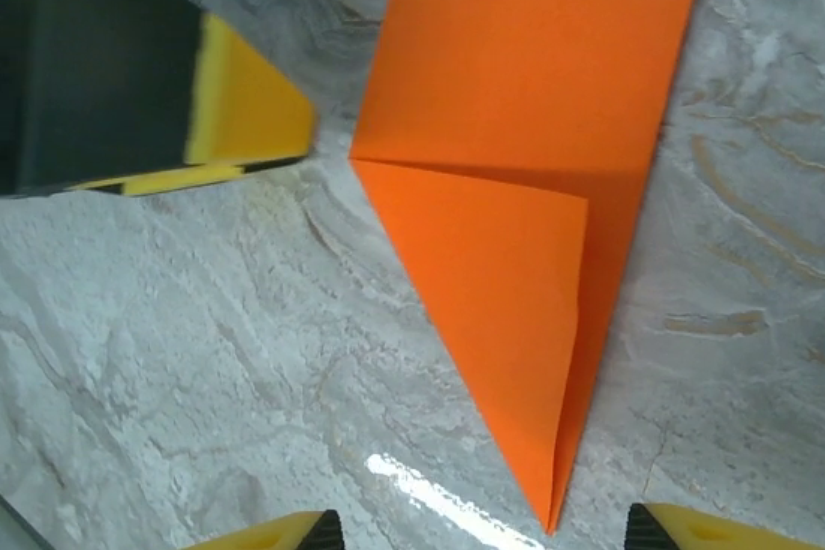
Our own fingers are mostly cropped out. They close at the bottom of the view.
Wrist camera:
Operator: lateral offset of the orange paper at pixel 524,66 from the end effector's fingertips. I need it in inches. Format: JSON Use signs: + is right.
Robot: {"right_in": 0.5}
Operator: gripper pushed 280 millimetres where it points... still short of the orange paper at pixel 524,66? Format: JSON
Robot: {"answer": false}
